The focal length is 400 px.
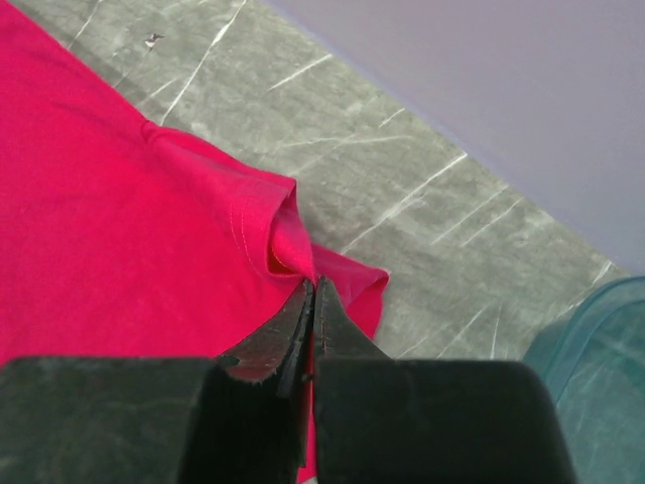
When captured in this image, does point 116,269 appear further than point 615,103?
No

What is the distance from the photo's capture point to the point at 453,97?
34.8 centimetres

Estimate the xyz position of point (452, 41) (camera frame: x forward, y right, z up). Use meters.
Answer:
(0.356, 0.110, 0.179)

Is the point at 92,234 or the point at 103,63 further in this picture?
the point at 103,63

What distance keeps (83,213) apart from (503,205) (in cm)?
34.4

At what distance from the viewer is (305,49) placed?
352mm

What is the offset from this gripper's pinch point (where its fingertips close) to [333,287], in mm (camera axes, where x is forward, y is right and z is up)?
(-14, 6, 2)

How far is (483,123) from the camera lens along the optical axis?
34.7 centimetres

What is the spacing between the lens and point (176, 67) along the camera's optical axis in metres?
0.334

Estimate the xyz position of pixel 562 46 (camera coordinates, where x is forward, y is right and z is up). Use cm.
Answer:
(35.6, 21.1, 17.5)

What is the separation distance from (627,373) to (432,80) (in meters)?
0.302

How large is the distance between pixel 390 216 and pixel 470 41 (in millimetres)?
178

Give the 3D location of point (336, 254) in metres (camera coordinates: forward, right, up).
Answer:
(0.316, 0.004, -0.012)

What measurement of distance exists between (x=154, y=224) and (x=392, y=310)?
0.654ft

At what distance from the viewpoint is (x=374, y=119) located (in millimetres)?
348

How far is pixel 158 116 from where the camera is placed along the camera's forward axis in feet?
1.066

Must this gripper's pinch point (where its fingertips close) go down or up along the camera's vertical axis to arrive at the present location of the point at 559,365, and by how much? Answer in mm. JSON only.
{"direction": "down", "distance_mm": 59}

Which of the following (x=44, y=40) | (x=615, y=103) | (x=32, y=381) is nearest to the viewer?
(x=32, y=381)

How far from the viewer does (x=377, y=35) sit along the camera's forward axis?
353 millimetres

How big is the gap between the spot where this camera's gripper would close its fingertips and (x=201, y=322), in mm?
180

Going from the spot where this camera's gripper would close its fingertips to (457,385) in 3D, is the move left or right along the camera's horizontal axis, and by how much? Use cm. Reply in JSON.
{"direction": "right", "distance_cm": 1.6}

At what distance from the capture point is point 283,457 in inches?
2.69

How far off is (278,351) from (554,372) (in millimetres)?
227

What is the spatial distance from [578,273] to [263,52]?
0.338m

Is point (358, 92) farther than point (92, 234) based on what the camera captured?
Yes

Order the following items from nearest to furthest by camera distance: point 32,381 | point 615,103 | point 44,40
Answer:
1. point 32,381
2. point 44,40
3. point 615,103

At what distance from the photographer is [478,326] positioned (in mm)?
327
